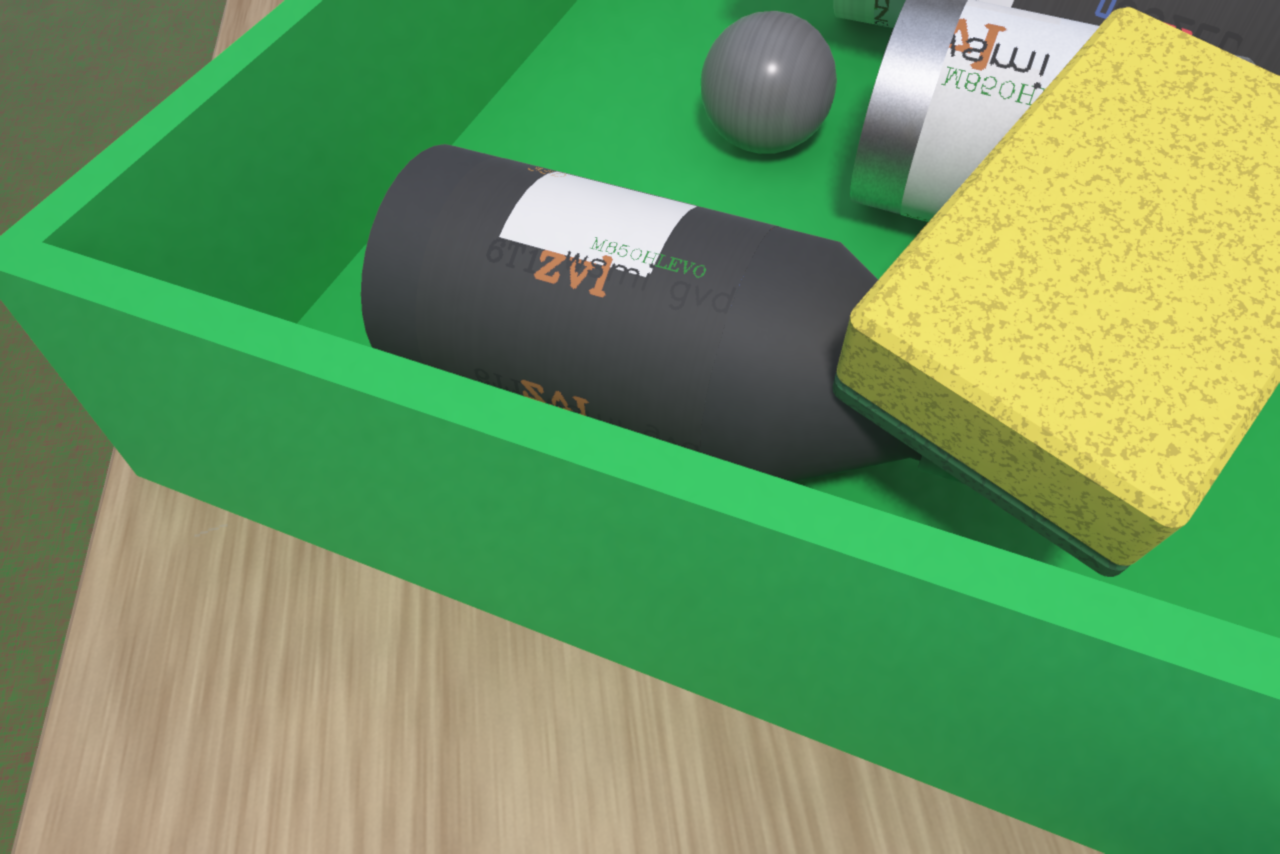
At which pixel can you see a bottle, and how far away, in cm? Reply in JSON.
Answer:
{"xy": [624, 310], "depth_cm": 20.7}

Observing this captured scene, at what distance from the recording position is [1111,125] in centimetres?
18.8

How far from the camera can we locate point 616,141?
329 millimetres

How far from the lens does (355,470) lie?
19.5cm

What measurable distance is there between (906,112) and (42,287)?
0.205 metres

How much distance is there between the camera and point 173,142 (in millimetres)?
220

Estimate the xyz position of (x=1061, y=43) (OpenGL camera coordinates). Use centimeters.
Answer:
(10.7, 9.8, -24.7)

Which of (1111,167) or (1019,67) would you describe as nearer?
(1111,167)

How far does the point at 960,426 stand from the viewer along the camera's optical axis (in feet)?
0.571

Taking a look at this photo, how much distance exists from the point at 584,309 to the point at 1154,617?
122 mm

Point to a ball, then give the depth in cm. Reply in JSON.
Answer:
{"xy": [768, 82], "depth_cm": 28.9}

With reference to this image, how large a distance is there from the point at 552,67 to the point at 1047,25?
6.91 inches

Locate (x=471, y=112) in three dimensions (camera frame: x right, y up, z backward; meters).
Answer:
(-0.058, 0.109, -0.336)

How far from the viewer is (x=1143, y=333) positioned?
0.168m

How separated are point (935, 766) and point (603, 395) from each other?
102mm

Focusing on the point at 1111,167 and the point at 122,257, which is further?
the point at 122,257

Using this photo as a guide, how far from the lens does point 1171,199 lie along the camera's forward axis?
0.179m

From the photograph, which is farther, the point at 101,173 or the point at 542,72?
the point at 542,72

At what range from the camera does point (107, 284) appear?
0.618ft
